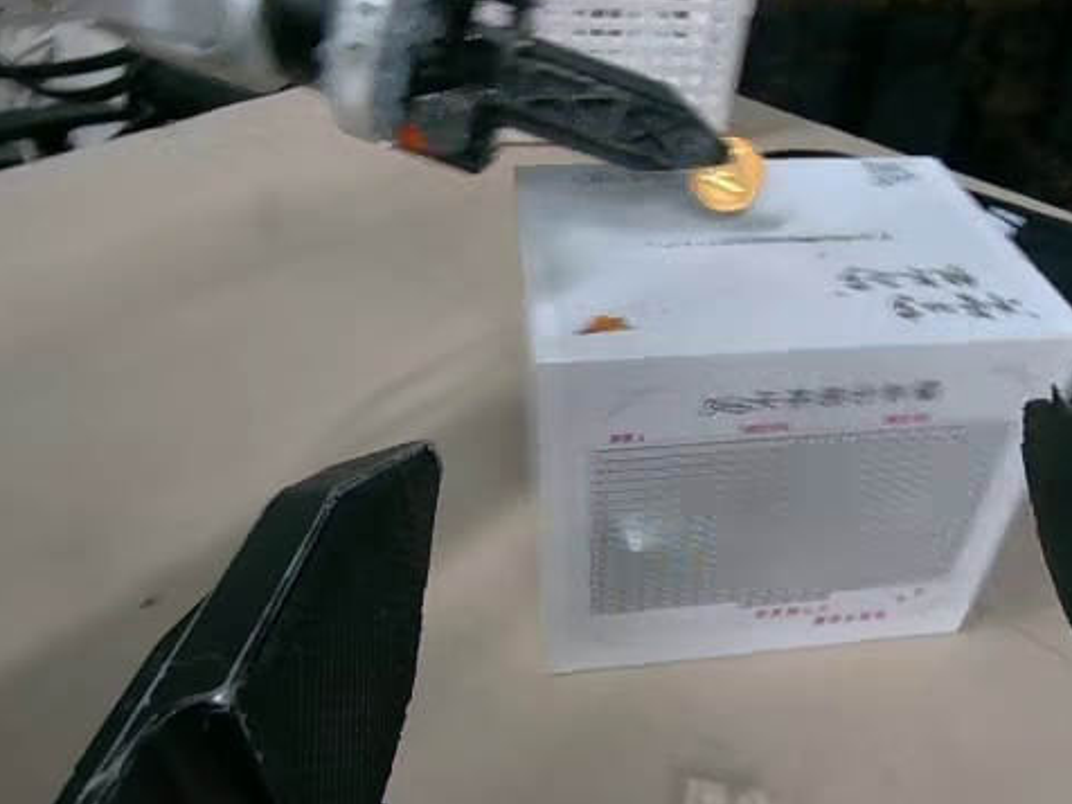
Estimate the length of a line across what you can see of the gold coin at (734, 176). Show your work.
Physical size ≈ 2.3 cm
Endpoints: (707, 206), (756, 153)
Size in pixels = √((756 − 707)² + (206 − 153)²) = 72 px
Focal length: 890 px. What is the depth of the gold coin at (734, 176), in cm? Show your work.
Depth = focal length × physical size / size in pixels = 890 × 2.3 / 72 = 28.4 cm
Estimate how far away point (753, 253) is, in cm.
28.6
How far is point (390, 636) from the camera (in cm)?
8.5
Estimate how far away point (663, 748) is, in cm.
30.4
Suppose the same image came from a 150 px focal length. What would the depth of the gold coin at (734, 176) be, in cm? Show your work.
Depth = focal length × physical size / size in pixels = 150 × 2.3 / 72 = 4.8 cm
